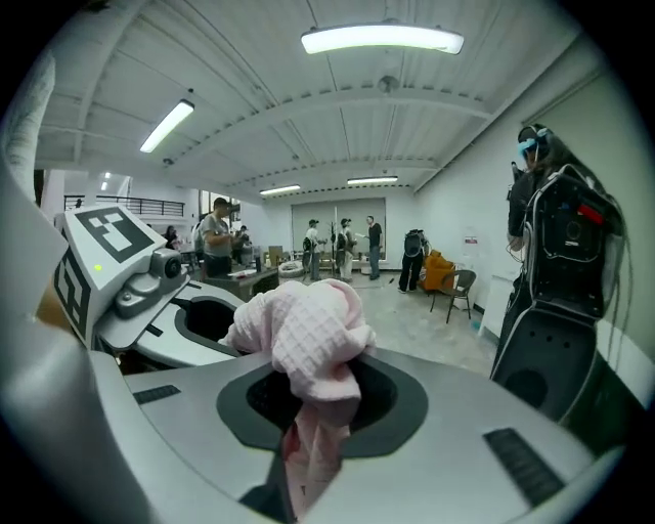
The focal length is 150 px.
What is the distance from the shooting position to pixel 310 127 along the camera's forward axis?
189.1cm

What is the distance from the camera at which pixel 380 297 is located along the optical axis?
283.0 centimetres

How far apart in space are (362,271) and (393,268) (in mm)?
1068

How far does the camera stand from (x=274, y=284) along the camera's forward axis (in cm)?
203.6

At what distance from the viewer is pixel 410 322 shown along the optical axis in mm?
1868

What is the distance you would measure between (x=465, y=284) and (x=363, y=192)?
3.960m

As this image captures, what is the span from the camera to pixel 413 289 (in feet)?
9.805

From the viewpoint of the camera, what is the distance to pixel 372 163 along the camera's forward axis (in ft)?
9.723

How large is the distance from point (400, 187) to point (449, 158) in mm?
2262

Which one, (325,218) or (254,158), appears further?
(325,218)

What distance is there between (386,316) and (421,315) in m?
0.538

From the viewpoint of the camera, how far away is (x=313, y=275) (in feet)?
13.820

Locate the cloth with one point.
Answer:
(308, 339)

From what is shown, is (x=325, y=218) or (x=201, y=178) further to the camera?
(x=325, y=218)

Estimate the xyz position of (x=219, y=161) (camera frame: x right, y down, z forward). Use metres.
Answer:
(-2.166, -2.182, 2.424)

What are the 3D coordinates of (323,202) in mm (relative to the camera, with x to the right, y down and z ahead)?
(-28, -2155, 4868)

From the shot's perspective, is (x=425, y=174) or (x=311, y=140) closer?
(x=311, y=140)

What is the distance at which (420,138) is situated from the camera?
6.462 ft
